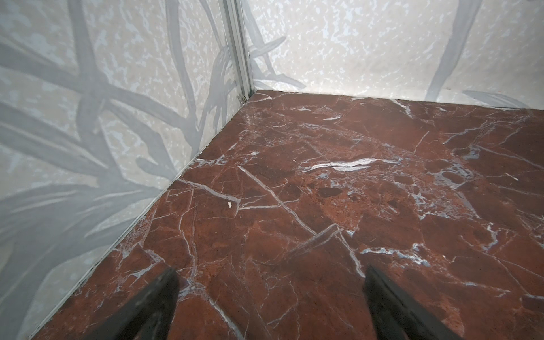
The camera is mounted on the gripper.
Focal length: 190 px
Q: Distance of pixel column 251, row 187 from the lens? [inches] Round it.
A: 10 inches
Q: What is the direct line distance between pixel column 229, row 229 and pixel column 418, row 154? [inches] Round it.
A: 10 inches
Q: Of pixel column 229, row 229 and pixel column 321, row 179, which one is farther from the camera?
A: pixel column 321, row 179
